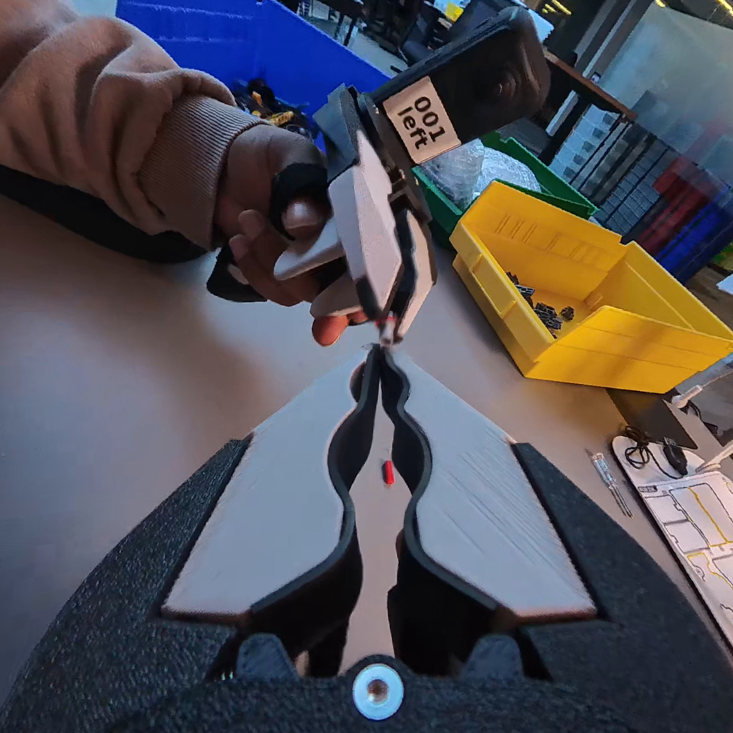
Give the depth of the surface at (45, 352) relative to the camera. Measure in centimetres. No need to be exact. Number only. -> 24
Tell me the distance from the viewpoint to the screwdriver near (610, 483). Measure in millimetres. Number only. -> 374
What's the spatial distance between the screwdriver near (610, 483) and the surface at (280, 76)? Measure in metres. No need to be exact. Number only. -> 0.68
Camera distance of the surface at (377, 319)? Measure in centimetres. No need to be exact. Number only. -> 16
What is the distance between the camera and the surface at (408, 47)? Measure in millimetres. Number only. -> 3488
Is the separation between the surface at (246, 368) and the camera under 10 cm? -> no
